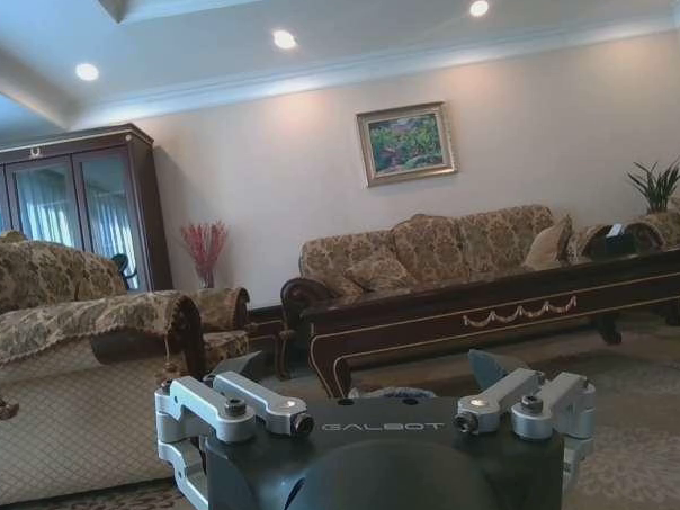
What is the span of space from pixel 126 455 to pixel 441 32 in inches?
140.49

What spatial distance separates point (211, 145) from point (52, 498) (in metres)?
2.814

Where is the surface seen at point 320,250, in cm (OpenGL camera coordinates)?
(-15.0, 3.2, -336.8)

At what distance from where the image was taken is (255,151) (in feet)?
12.139

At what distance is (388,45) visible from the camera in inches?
142.97

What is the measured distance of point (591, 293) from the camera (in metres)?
1.640

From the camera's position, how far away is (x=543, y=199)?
365.8 cm

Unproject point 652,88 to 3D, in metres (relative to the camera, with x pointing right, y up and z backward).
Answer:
(2.653, 1.417, -3.716)

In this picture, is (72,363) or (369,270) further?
(369,270)

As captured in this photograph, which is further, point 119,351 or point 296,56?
point 296,56

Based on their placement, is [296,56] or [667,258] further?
[296,56]

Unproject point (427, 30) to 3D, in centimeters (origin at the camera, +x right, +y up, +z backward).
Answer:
(69.2, 177.9, -351.2)

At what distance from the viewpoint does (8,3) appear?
97.62 inches

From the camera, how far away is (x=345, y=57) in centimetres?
370.3

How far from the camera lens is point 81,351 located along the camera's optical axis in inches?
51.81

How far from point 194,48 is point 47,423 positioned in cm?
272.6

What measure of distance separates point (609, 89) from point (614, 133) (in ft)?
1.252

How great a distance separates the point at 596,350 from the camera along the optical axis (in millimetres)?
2221

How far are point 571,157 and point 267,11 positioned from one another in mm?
2649

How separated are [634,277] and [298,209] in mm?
2530

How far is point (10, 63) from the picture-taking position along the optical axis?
2985mm
